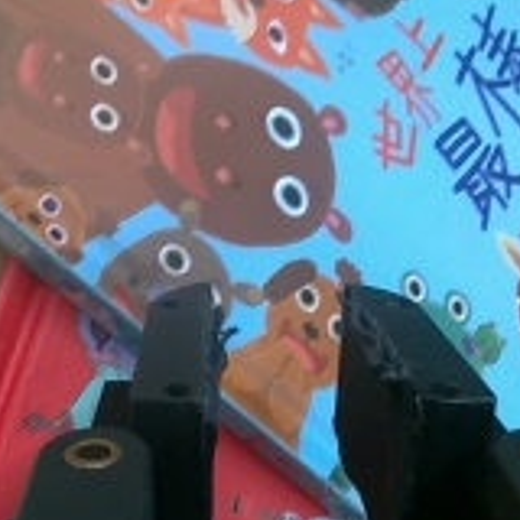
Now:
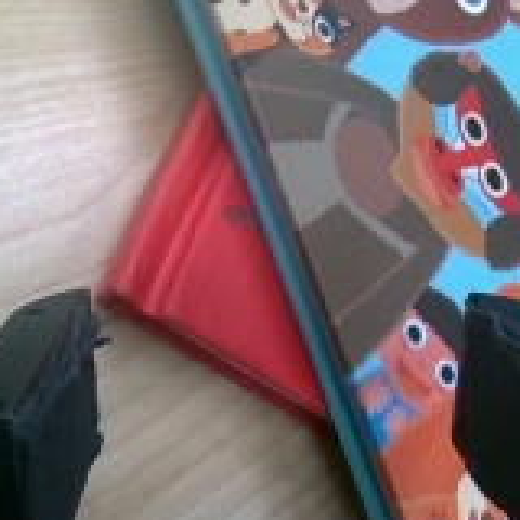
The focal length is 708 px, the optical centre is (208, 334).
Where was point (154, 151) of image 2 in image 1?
out of view
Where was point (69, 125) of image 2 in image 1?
out of view
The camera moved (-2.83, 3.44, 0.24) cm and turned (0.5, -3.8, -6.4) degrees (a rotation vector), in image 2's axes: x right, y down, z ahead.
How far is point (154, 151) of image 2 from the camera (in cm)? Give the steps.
Match in image 1: out of view, so can't triangulate
Estimated depth ≈ 13.1 cm
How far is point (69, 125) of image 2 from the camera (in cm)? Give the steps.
Match in image 1: out of view, so can't triangulate
Estimated depth ≈ 12.4 cm
